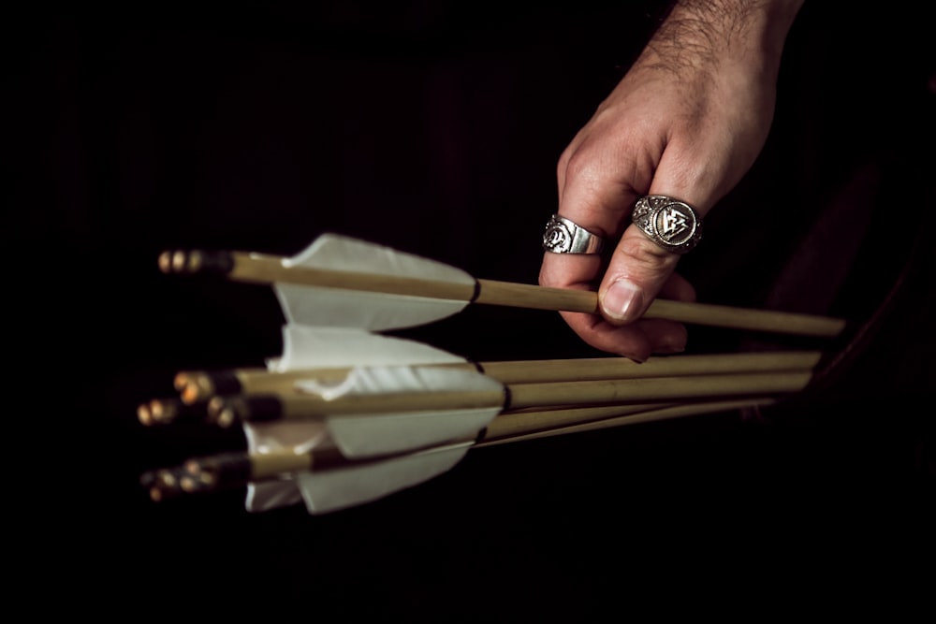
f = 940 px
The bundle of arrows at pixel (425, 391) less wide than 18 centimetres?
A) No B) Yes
B
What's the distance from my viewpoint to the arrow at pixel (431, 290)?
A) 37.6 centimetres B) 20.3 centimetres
A
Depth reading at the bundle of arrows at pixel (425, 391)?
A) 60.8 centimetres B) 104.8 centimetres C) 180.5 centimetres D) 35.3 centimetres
D
